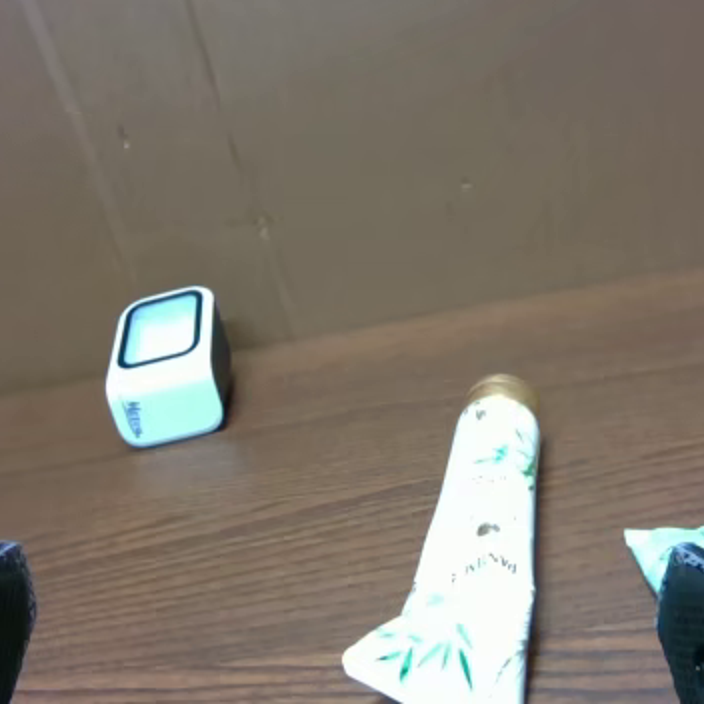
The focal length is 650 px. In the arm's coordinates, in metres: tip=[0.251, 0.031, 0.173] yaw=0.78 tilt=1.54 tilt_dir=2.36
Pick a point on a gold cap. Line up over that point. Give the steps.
Gold cap: pixel (505, 389)
Going straight down, the gripper lands: below the picture
Gap right in the picture ≈ 0.064 m
Gap up in the picture ≈ 0.273 m
Picture right, in the arm's axes = (cos(yaw), sin(yaw)) = (cos(0.78), sin(0.78)) = (0.711, 0.703)
Picture up, in the arm's axes = (-sin(yaw), cos(yaw)) = (-0.703, 0.711)
Move = gap right * picture right + gap up * picture up = 0.064 * (0.711, 0.703) + 0.273 * (-0.703, 0.711) = (-0.146, 0.239) m
New position = tip + move = (0.251, 0.031) + (-0.146, 0.239) = (0.105, 0.270) m
Length of the move = sqrt((-0.146)^2 + 0.239^2) = 0.280 m
Lined up before moving (within 0.02 m)? 0.280 >= 0.02, so no
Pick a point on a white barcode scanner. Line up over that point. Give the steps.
White barcode scanner: pixel (169, 365)
Going straight down, the gripper lands: below the picture
Gap right in the picture ≈ -0.180 m
Gap up in the picture ≈ 0.389 m
Picture right, in the arm's axes = (cos(yaw), sin(yaw)) = (cos(0.78), sin(0.78)) = (0.711, 0.703)
Picture up, in the arm's axes = (-sin(yaw), cos(yaw)) = (-0.703, 0.711)
Move = gap right * picture right + gap up * picture up = -0.180 * (0.711, 0.703) + 0.389 * (-0.703, 0.711) = (-0.401, 0.150) m
New position = tip + move = (0.251, 0.031) + (-0.401, 0.150) = (-0.150, 0.181) m
Length of the move = sqrt((-0.401)^2 + 0.150^2) = 0.428 m
Lined up before moving (within 0.02 m)? 0.428 >= 0.02, so no
